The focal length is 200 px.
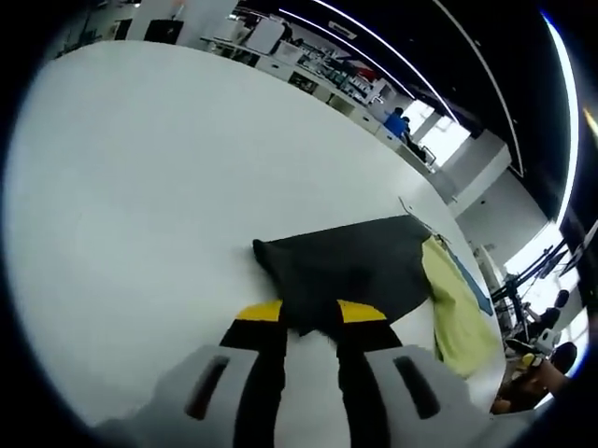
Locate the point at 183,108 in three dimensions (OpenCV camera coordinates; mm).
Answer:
(-175, -155, 203)

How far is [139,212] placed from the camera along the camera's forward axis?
0.10 metres

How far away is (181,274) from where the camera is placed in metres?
0.10

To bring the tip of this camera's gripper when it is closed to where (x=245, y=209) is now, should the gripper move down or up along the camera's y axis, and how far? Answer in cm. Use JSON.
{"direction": "up", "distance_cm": 5.9}

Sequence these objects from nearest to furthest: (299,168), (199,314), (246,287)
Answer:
(199,314) → (246,287) → (299,168)

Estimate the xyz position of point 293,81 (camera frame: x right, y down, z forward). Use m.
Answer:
(-0.327, -3.127, 3.670)

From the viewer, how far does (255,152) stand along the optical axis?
223 mm

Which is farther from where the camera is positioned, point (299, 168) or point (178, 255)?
point (299, 168)

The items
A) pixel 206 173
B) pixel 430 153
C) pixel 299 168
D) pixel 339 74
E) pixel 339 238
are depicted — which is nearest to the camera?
pixel 206 173

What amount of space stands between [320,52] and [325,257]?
6682 mm

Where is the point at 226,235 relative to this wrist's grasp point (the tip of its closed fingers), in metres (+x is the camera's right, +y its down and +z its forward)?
(-0.057, -0.039, 0.012)

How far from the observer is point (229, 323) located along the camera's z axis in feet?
0.32

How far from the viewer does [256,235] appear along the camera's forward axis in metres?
0.15

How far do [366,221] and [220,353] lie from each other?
0.23 m

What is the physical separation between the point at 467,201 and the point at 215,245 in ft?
16.64

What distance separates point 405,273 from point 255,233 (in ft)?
0.66

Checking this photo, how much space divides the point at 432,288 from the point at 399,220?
135mm

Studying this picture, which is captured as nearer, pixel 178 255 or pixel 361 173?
pixel 178 255

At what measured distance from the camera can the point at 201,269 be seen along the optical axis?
0.11m

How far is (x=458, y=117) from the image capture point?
4.02m

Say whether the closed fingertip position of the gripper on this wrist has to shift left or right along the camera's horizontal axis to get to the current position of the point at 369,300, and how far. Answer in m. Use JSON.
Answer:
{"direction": "right", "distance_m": 0.061}

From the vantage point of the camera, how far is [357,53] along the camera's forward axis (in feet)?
14.84

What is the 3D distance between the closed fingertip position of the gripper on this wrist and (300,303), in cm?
1.1

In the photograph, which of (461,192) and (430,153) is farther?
(430,153)

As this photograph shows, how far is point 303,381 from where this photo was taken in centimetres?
9.4

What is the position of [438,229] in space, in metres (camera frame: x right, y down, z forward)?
(0.392, 0.029, 0.499)

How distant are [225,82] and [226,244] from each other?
16.39 inches
